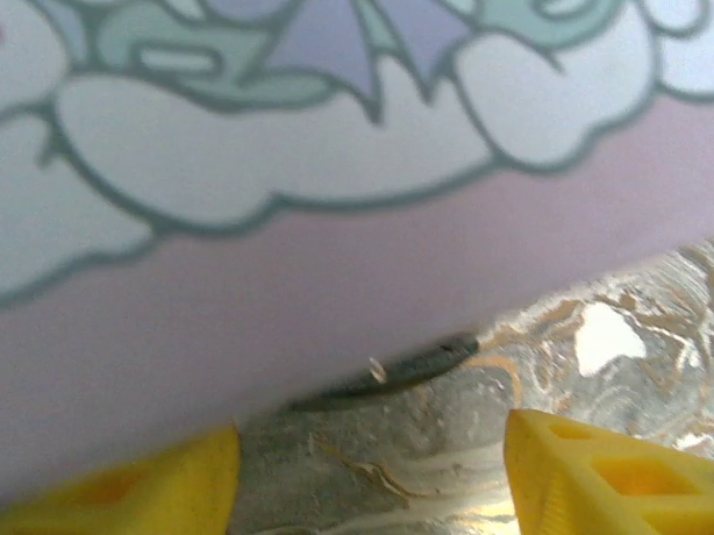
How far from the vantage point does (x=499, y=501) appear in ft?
0.350

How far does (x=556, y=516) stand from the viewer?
0.227 ft

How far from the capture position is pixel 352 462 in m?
0.100

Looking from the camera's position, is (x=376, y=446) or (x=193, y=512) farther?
(x=376, y=446)

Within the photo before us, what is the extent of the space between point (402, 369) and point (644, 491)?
5.0 cm

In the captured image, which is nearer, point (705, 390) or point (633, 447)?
point (633, 447)

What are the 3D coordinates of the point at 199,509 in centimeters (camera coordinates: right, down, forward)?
(-2.6, 4.1, 7.6)

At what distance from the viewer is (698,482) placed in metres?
0.061

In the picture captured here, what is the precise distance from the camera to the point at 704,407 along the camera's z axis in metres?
0.123

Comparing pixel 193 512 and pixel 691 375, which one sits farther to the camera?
pixel 691 375

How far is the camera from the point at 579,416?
11.4 centimetres

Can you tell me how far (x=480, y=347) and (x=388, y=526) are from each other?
0.149 feet

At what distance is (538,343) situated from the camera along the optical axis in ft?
0.373

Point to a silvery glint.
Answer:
(378, 371)

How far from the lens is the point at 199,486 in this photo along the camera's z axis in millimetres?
76

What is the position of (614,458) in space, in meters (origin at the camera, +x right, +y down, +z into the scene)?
(0.040, 0.029, 0.069)

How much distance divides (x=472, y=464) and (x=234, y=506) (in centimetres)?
5.4

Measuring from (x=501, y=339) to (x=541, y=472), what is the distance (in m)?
0.040
